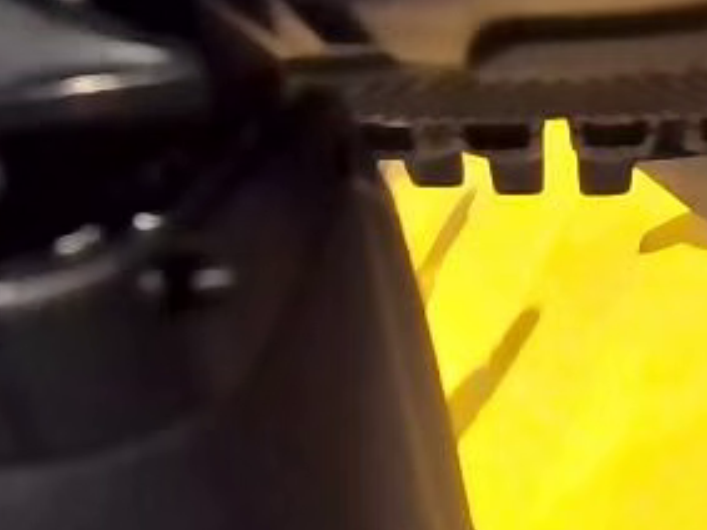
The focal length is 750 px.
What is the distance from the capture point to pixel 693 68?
0.061 meters

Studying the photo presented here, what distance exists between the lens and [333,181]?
6.2cm

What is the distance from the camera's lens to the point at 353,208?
6.3 cm

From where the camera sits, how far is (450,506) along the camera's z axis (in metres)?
0.075

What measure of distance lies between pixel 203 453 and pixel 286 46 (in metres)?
0.031

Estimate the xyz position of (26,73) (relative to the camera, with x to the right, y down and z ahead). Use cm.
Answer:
(-2.3, -1.4, 6.0)

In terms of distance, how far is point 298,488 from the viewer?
57 millimetres

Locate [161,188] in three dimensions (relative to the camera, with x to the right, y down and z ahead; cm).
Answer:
(-1.3, -0.5, 5.4)

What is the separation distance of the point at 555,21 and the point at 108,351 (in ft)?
0.128

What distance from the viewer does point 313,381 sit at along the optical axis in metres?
0.058

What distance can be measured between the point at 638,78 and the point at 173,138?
0.039 metres

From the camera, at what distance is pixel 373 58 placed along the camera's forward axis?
6.1 cm

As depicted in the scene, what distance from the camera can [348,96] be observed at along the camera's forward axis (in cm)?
6.6

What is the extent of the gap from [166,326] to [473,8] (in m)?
0.031

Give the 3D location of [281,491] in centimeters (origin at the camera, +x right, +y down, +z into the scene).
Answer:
(-0.5, 1.6, 5.7)

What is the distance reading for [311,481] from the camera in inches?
2.30

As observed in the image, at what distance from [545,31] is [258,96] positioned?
2.3 centimetres

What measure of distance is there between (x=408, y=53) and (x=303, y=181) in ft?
0.043
